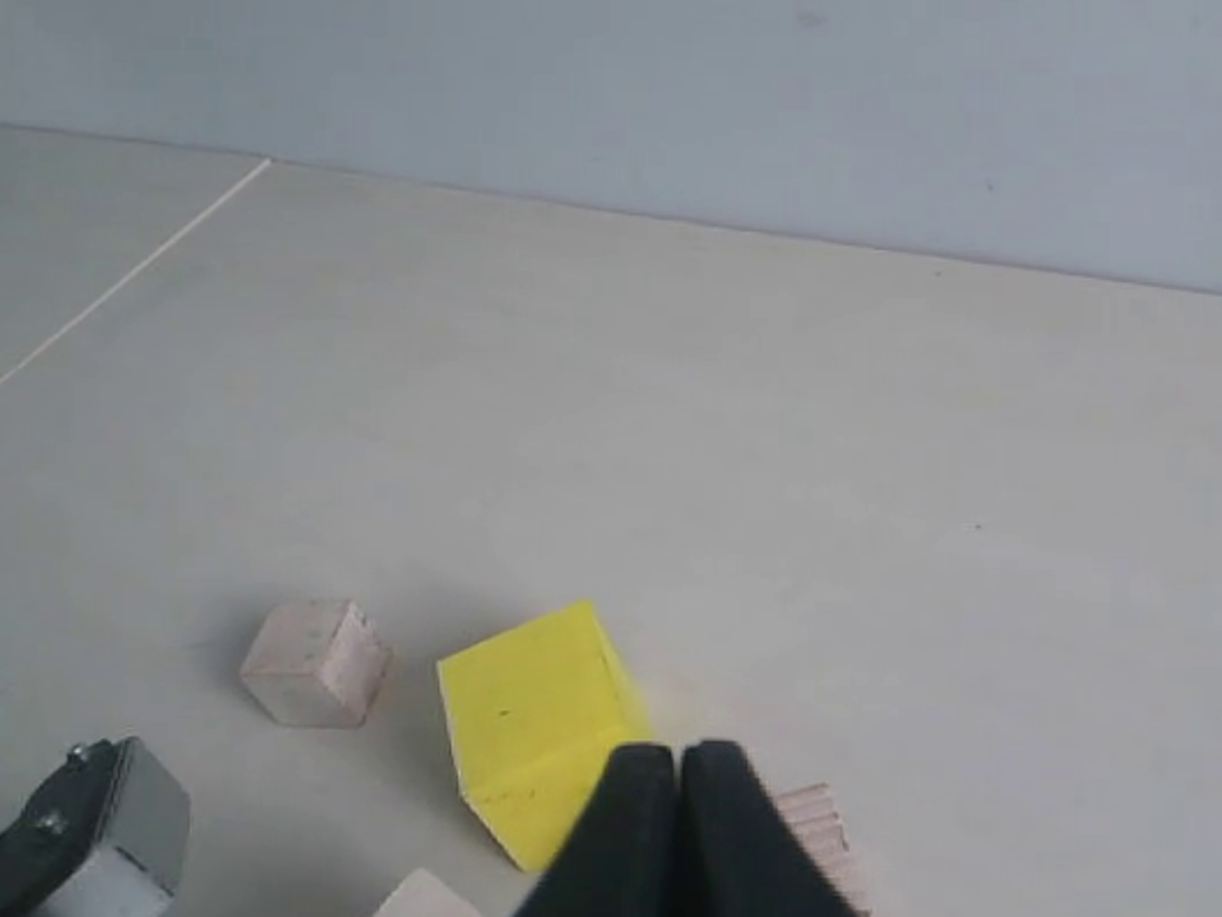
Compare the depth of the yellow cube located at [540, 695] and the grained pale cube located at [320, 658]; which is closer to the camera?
the yellow cube
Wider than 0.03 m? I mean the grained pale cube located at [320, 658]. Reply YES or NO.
YES
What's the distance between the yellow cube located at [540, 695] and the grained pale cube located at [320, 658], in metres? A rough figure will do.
about 0.13 m
